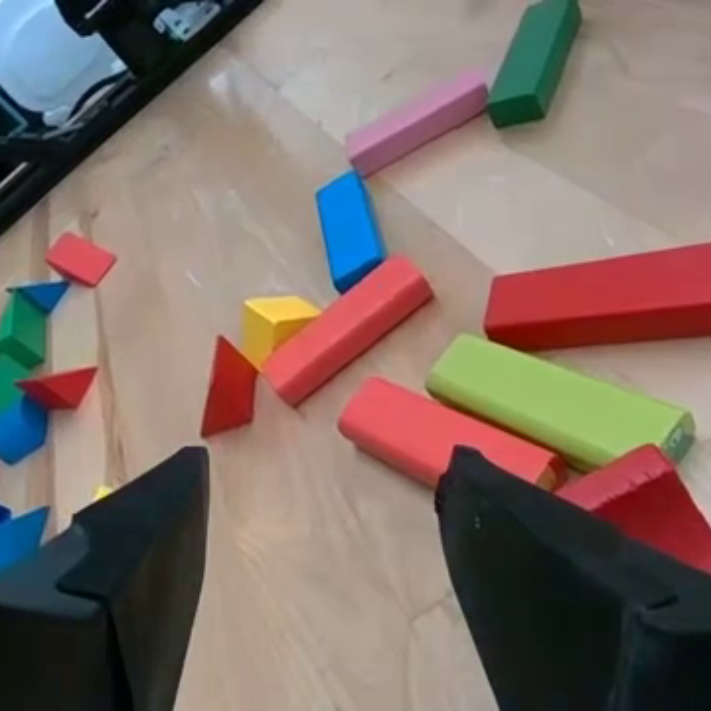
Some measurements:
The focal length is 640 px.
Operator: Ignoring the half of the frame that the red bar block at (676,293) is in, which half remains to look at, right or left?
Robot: left
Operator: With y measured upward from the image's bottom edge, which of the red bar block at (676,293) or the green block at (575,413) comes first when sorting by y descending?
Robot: the red bar block
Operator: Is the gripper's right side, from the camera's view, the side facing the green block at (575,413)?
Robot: yes
